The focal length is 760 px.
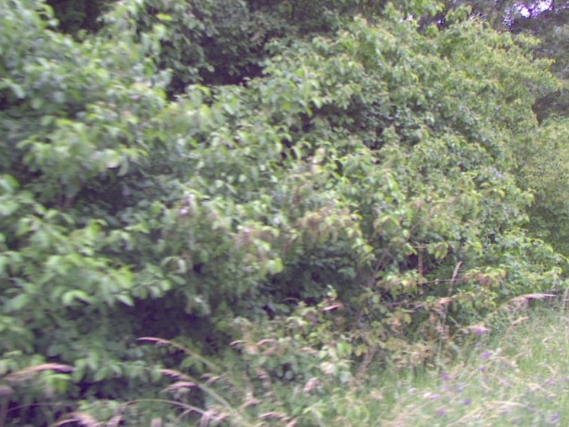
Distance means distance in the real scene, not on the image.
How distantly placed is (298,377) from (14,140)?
14.5ft

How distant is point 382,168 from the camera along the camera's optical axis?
20.9 ft

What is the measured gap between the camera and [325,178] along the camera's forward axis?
6.16m

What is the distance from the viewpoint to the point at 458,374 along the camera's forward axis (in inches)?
301

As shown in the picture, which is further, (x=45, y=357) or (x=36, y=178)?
(x=45, y=357)

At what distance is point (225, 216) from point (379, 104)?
3386 millimetres

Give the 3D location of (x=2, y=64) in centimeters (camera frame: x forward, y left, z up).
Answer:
(421, 161, 82)

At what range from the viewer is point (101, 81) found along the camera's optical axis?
4010mm

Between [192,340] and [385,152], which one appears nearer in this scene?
[192,340]

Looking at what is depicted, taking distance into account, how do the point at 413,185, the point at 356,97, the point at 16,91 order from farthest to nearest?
the point at 356,97 → the point at 413,185 → the point at 16,91

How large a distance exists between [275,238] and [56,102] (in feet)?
5.52

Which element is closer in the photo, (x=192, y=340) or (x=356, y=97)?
(x=192, y=340)

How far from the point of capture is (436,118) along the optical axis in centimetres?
802

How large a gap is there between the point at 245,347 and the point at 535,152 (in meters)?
9.58

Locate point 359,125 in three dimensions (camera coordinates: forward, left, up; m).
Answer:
(7.56, -0.70, 0.81)

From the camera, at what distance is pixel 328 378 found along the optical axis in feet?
22.6

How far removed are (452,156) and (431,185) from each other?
1079mm

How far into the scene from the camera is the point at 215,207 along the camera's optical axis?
15.0 feet

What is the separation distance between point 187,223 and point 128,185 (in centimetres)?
71

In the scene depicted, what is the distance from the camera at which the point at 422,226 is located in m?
6.26

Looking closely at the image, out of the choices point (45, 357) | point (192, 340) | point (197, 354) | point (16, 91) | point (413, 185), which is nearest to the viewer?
point (16, 91)

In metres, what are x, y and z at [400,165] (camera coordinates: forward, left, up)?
(6.65, -0.96, 0.38)

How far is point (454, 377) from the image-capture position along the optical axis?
7.63m
